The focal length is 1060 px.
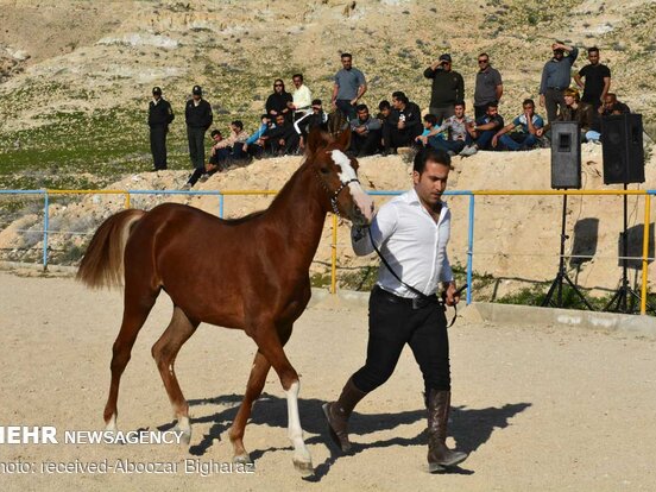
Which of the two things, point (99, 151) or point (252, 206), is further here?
point (99, 151)

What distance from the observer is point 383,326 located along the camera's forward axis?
6945 millimetres

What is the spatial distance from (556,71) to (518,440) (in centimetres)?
1105

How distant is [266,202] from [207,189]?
2.83 meters

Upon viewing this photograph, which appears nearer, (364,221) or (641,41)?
(364,221)

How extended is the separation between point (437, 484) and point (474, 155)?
1161 cm

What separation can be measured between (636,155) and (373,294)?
749 centimetres

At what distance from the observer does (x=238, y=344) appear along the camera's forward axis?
40.8 feet

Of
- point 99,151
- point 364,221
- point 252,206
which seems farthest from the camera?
point 99,151

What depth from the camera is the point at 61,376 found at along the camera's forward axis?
10.3m

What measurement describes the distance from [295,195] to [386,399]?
2991mm

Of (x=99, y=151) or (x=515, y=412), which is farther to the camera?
(x=99, y=151)

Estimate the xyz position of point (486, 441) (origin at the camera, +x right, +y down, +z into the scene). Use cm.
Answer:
(116, 143, 778)

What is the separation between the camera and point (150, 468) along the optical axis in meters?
7.06

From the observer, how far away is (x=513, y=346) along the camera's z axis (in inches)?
483

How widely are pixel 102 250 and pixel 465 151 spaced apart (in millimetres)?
9779

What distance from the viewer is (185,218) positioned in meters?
8.07

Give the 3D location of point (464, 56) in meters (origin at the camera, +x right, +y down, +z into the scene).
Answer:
(7.39, -10.29, 57.65)

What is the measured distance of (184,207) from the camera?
8.26 metres

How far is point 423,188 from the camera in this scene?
6792 mm

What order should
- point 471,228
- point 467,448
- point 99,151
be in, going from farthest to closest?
point 99,151
point 471,228
point 467,448

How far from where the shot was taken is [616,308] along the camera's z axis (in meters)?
13.7

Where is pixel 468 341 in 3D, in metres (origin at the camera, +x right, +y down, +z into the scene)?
(1.68, 1.14, 12.67)
